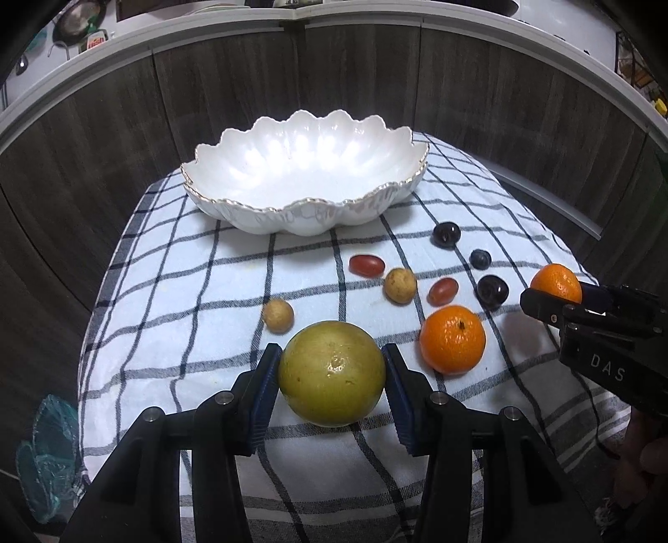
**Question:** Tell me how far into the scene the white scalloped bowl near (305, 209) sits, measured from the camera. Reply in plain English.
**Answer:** From the lens, the white scalloped bowl near (305, 209) is about 17.4 centimeters away.

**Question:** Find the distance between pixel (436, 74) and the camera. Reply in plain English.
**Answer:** From the lens, pixel (436, 74) is about 40.6 centimeters away.

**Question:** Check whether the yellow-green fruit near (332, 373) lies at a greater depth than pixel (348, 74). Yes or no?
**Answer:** no

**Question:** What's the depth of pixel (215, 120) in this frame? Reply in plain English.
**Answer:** The camera depth at pixel (215, 120) is 48.9 centimeters.

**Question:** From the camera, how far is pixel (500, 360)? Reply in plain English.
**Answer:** The camera depth at pixel (500, 360) is 15.6 centimeters.

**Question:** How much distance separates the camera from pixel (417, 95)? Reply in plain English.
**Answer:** Pixel (417, 95) appears at a camera distance of 47.4 centimeters.

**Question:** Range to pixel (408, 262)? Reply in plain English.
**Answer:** Pixel (408, 262) has a depth from the camera of 22.4 centimeters.

